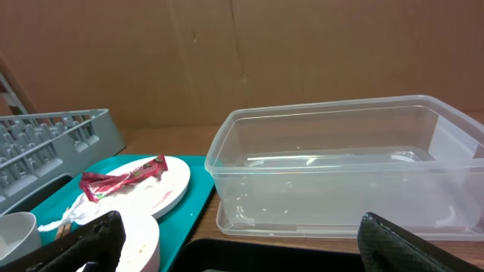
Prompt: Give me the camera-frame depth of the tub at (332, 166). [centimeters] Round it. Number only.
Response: 25

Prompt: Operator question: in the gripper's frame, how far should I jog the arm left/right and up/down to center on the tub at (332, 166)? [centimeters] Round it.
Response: 9 to the right / 6 down

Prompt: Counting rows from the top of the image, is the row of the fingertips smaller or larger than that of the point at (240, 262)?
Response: smaller

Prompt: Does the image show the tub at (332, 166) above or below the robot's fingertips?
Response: above

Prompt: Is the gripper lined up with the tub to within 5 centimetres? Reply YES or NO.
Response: NO

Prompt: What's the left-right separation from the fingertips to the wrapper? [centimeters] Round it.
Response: 19 to the left

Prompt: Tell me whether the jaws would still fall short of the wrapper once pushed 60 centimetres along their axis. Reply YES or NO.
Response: NO

